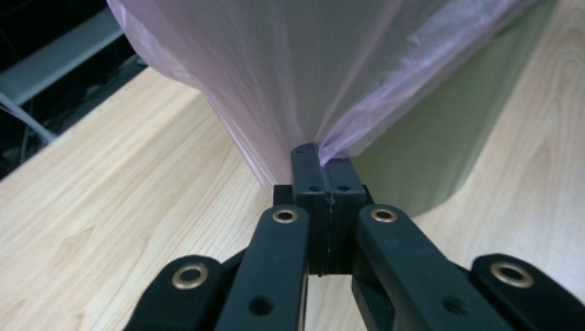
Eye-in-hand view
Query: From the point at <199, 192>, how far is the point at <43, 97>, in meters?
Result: ~2.00 meters.
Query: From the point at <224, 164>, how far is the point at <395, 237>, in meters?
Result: ~0.22 meters.
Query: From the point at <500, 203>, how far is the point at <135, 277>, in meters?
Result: ~0.25 meters.
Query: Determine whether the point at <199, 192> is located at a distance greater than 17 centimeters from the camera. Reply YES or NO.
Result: YES.
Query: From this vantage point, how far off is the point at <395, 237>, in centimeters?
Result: ~7 centimeters.
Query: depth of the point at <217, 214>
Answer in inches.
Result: ~9 inches.
